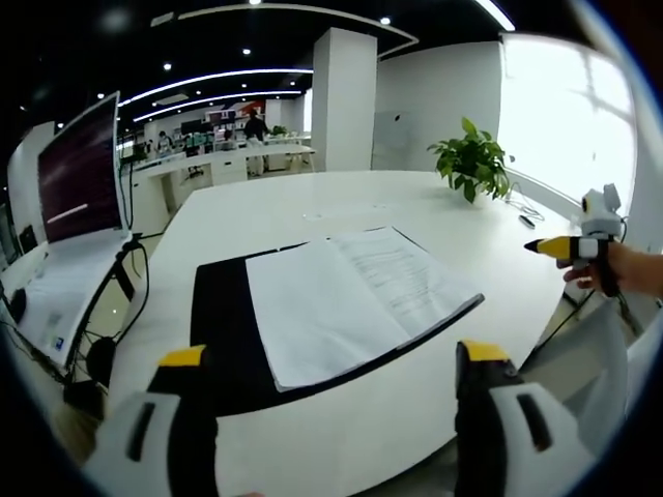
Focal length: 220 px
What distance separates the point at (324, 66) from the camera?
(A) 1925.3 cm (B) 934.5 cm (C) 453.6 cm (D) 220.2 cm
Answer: D
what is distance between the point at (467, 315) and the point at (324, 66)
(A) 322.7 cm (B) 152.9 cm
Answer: A
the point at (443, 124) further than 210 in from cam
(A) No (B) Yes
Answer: A
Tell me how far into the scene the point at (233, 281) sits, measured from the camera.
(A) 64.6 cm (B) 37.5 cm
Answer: B
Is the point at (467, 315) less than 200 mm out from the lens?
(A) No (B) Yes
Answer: A
